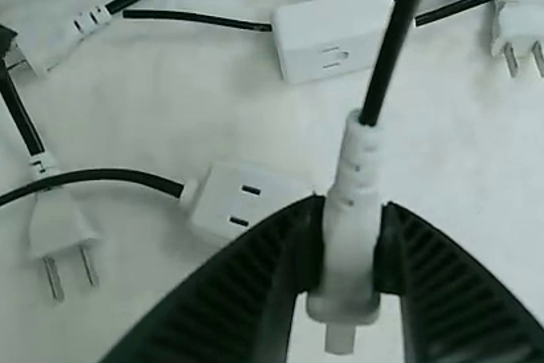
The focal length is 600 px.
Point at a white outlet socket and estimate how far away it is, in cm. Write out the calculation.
Location: (245, 198)
Endpoints: (189, 221), (274, 172)
Size in pixels = √((274 − 189)² + (221 − 172)²) = 98 px
Real size ≈ 3.5 cm
Distance from the camera = focal length × real size / size in pixels = 600 × 3.5 / 98 = 21.4 cm
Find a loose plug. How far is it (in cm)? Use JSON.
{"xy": [522, 45], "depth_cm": 26.0}
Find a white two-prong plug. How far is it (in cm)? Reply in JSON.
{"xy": [346, 284], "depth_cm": 12.3}
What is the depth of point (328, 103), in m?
0.251
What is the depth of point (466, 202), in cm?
23.7
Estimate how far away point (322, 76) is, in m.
0.249
